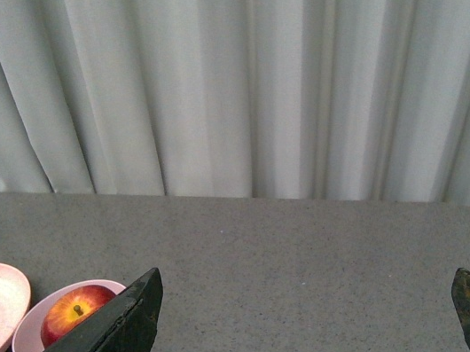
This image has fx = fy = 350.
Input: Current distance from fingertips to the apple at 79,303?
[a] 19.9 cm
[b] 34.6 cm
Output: [b] 34.6 cm
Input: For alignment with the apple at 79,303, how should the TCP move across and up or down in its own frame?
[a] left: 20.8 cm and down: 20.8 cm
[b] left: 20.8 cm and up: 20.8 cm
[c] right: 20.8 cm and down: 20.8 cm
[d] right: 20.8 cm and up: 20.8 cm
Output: [a] left: 20.8 cm and down: 20.8 cm
